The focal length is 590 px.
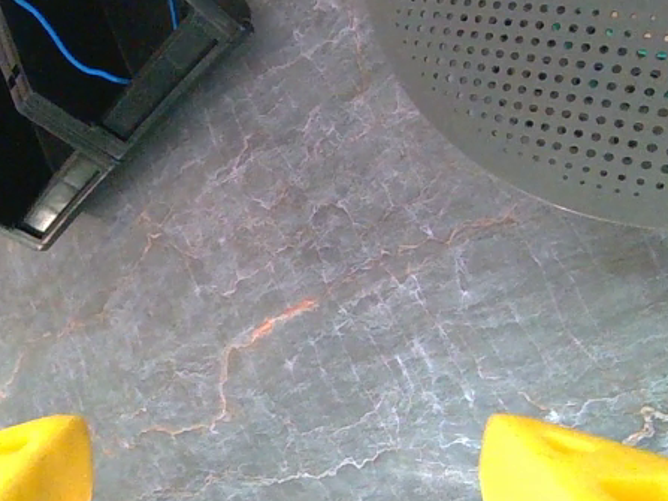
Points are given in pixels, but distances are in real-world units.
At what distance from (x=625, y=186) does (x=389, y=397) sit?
165 mm

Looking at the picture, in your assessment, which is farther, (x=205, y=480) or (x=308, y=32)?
(x=205, y=480)

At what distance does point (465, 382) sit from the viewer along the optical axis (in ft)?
0.883

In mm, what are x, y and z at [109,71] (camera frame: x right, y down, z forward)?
(-140, -112, 350)

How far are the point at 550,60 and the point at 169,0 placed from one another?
242 mm

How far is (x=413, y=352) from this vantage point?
28.2 centimetres

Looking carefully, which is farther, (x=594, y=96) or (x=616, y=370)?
(x=616, y=370)

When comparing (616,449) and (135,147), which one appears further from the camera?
(135,147)

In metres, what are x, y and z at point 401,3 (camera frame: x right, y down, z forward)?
(0.022, -0.081, 0.191)

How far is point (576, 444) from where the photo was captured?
8.3cm

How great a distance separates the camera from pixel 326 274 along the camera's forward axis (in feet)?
0.996

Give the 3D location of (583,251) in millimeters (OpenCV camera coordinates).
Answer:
(96, 0, 235)

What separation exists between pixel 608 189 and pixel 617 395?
4.17 inches

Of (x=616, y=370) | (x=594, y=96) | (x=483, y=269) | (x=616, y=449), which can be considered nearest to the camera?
(x=616, y=449)

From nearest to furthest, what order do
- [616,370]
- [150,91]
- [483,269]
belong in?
[616,370] < [483,269] < [150,91]

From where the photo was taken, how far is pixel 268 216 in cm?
32.1

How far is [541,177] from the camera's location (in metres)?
0.175

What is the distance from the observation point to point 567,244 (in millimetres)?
238

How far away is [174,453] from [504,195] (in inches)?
11.00

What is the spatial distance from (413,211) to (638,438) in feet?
0.411

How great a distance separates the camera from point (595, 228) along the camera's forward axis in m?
0.232

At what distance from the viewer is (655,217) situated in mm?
161

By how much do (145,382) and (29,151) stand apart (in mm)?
194
